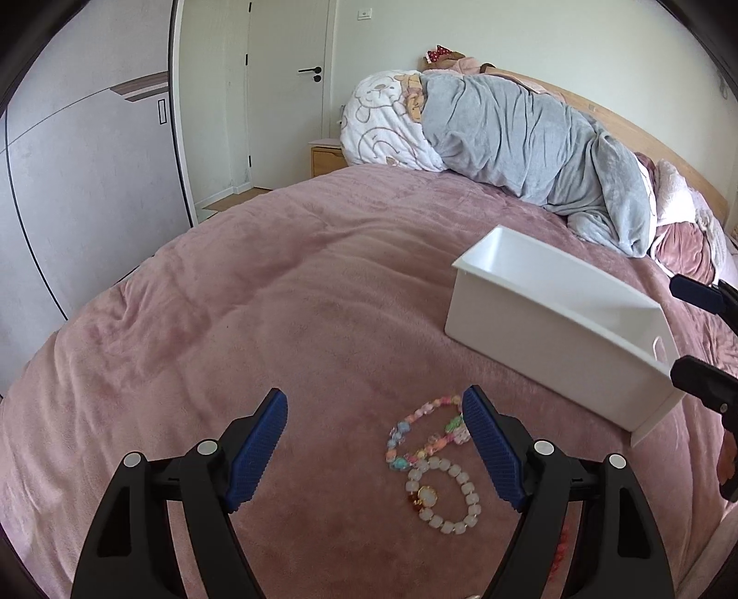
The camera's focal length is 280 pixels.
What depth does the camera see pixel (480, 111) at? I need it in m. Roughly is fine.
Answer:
Approx. 0.69 m
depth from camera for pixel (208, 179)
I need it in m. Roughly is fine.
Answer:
Approx. 1.90 m
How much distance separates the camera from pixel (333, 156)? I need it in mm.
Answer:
Approx. 1301 mm
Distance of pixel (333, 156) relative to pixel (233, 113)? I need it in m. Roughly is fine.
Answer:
Approx. 1.32 m
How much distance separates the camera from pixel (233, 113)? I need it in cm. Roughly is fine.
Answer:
Approx. 176 cm
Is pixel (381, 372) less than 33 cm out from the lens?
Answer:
Yes
